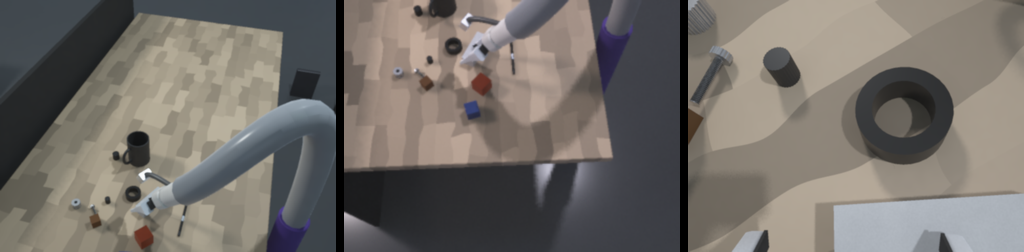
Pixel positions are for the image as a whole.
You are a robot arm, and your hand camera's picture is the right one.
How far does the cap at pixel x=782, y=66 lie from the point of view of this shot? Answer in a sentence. The camera is separated from the cap at pixel x=782, y=66 by 15.9 centimetres.
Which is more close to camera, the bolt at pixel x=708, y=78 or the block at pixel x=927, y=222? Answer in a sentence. Between the block at pixel x=927, y=222 and the bolt at pixel x=708, y=78, the nearer to the camera turns out to be the block.
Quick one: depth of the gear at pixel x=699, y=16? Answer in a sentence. Relative to the camera, the gear at pixel x=699, y=16 sits at a depth of 19.6 centimetres.
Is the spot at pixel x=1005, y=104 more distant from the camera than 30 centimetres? no
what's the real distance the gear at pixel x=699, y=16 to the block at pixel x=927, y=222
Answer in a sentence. The estimated distance from the block at pixel x=927, y=222 to the gear at pixel x=699, y=16 is 20.2 centimetres.
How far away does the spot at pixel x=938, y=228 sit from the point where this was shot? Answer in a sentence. The camera sees the spot at pixel x=938, y=228 at a depth of 10.9 centimetres.
